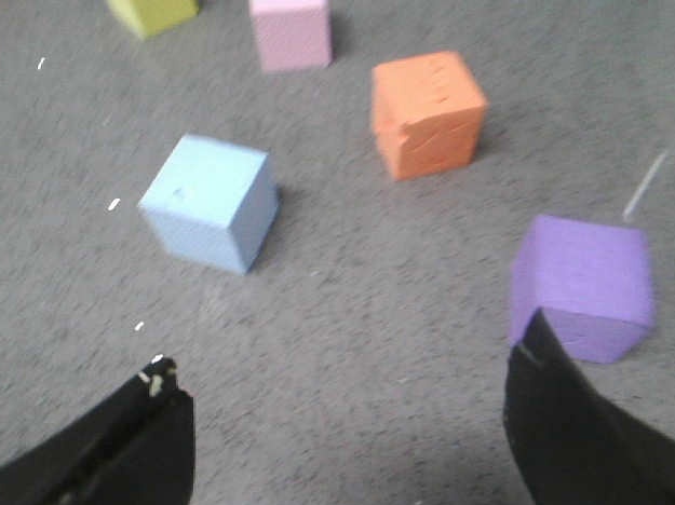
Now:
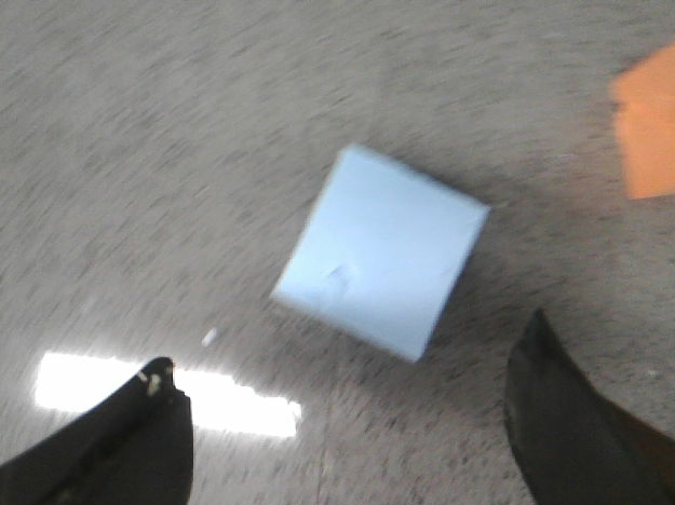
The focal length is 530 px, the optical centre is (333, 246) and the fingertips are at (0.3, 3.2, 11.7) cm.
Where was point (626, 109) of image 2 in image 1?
[381, 135]
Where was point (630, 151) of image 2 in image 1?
[388, 156]
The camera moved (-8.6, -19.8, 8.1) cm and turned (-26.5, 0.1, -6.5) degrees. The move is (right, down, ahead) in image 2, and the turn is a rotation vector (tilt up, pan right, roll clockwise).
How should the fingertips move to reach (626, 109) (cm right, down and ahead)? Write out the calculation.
Match in image 1: (381, 135)
Lens distortion: small
With the camera's turn undone = (381, 135) rotated by (26.5, -0.1, 6.5) degrees = (423, -164)
Shift in y = -164 - 109 = -273 px
Pixels from centre = -164 - 246 = -410 px
Depth = (focal length · move down - pixels from centre · move ahead) / shift = (530 · (-19.8) - (-410) · 8.1) / (-273) = (-10494 - (-3321)) / (-273) = -7173 / (-273) = 26.3 cm
Right of the camera ≈ 14.4 cm
Down from the camera ≈ -6.7 cm
Offset = (right, down, depth) - fingertips = (14.4, -6.7, 26.3) - (0.3, 3.2, 11.7) = (14.1, -9.9, 14.6) cm
Is that point where the fingertips would close? no
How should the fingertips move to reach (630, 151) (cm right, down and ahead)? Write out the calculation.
Match in image 1: (388, 156)
Lens distortion: small
With the camera's turn undone = (388, 156) rotated by (26.5, -0.1, 6.5) degrees = (427, -131)
Shift in y = -131 - 151 = -282 px
Pixels from centre = -131 - 246 = -377 px
Depth = (focal length · move down - pixels from centre · move ahead) / shift = (530 · (-19.8) - (-377) · 8.1) / (-282) = (-10494 - (-3053.7)) / (-282) = -7440.3 / (-282) = 26.4 cm
Right of the camera ≈ 14.6 cm
Down from the camera ≈ -4.7 cm
Offset = (right, down, depth) - fingertips = (14.6, -4.7, 26.4) - (0.3, 3.2, 11.7) = (14.3, -7.9, 14.7) cm
Is that point where the fingertips would close? no
